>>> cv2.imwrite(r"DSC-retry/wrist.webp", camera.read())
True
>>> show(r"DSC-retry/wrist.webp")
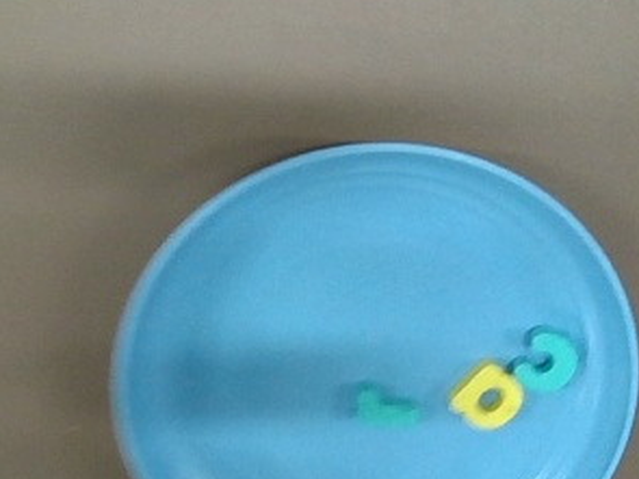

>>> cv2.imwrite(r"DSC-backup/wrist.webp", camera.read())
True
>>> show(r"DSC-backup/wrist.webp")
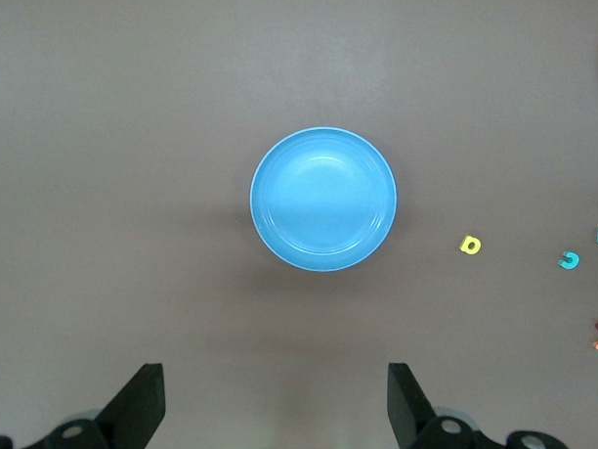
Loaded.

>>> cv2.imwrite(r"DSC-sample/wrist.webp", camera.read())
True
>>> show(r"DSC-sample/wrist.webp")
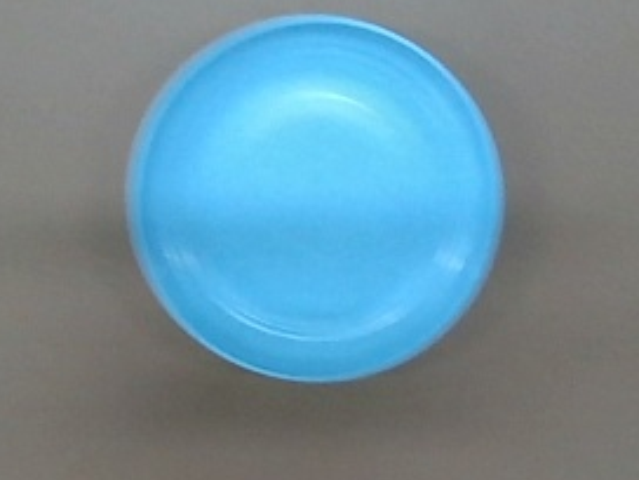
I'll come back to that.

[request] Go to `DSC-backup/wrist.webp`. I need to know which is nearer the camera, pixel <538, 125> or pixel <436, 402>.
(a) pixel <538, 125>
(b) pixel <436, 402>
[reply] (a)
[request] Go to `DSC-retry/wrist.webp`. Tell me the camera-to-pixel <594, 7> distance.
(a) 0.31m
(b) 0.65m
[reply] (a)
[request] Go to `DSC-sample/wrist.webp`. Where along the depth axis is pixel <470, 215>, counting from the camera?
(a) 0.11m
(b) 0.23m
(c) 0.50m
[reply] (c)
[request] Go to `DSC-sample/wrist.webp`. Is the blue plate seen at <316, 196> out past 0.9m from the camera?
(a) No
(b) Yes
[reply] (a)
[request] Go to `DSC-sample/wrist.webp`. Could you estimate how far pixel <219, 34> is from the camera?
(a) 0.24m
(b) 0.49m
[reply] (b)
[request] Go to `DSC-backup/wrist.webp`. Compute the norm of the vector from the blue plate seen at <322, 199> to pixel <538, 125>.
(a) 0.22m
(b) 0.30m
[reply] (b)
